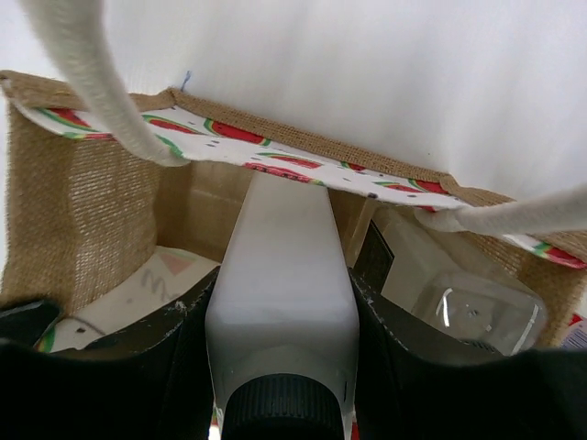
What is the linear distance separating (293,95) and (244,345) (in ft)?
0.672

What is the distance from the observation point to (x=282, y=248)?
0.427ft

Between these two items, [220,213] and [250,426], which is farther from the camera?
[220,213]

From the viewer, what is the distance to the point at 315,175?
0.125 m

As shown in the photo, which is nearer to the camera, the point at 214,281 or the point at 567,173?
the point at 214,281

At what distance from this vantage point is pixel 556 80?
0.822 feet

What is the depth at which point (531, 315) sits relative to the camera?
12.4 centimetres

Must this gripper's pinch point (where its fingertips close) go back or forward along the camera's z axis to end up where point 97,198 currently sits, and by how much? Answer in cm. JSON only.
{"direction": "forward", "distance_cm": 2.7}

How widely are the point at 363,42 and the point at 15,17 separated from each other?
0.250 m

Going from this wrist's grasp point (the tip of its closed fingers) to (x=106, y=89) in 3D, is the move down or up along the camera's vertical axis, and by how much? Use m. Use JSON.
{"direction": "up", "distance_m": 0.048}

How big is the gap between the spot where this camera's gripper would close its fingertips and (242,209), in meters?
0.035

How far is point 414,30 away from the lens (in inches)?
9.71

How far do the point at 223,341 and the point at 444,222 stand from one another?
85 mm

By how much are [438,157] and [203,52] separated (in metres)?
0.188

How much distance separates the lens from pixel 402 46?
0.249 meters

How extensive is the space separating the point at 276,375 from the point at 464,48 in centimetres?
25.6

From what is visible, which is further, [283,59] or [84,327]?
[283,59]

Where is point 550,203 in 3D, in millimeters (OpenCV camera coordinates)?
(59, -5, 81)

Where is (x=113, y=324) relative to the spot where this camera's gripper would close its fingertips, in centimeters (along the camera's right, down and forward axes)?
(-9.2, 3.4, 4.1)

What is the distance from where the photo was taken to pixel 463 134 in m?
0.263

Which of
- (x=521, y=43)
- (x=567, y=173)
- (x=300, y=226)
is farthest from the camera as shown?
(x=567, y=173)

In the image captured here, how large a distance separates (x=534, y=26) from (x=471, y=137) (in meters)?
0.081

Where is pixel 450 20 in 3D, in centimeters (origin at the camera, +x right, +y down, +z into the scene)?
(10.8, -13.9, 24.4)

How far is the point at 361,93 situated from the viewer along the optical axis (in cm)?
25.9

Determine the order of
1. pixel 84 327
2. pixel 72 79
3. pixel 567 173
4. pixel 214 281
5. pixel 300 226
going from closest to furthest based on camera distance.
pixel 72 79, pixel 214 281, pixel 300 226, pixel 84 327, pixel 567 173

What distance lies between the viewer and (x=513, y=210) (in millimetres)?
92

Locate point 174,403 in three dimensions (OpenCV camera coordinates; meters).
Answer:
(-0.025, 0.038, 0.074)
